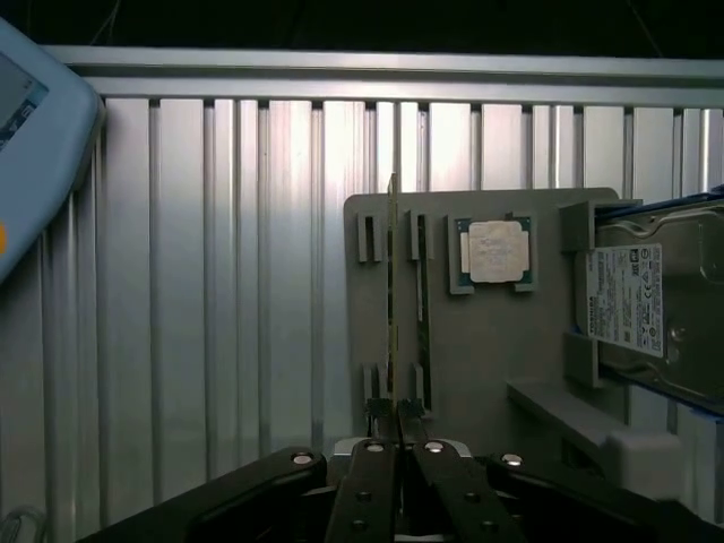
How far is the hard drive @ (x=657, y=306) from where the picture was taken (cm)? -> 23.9 centimeters, roughly.
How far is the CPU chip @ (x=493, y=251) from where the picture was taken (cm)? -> 31.5 centimeters, roughly.
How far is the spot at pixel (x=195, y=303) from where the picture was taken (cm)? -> 32.8 centimeters, roughly.
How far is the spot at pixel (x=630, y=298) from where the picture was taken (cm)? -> 26.2 centimeters, roughly.
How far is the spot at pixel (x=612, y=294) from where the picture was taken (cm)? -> 27.9 centimeters, roughly.
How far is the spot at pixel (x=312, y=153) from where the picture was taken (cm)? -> 33.3 centimeters, roughly.
